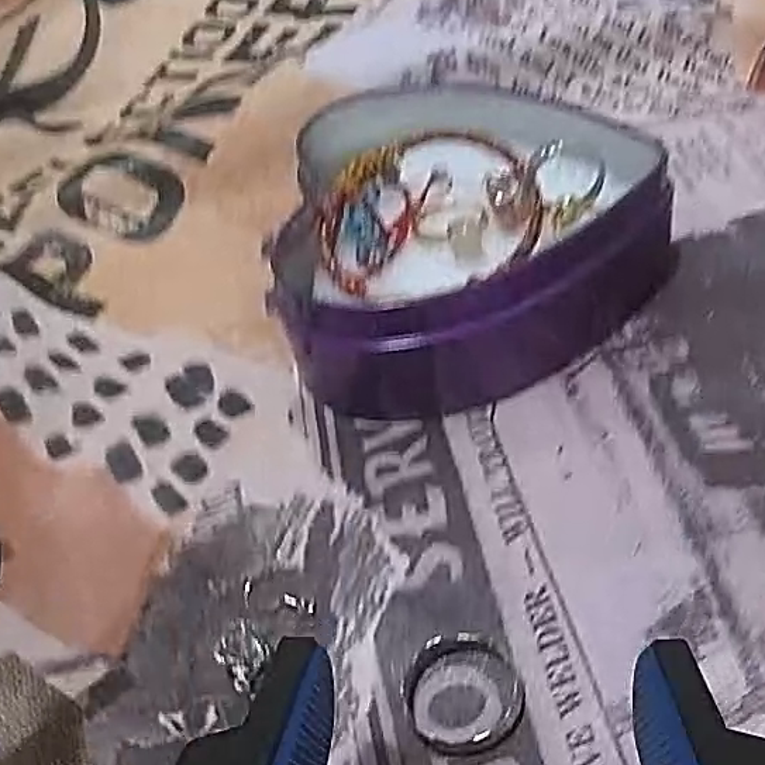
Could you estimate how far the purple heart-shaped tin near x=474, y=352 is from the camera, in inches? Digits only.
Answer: 7.5
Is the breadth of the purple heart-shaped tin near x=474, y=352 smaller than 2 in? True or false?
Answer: false
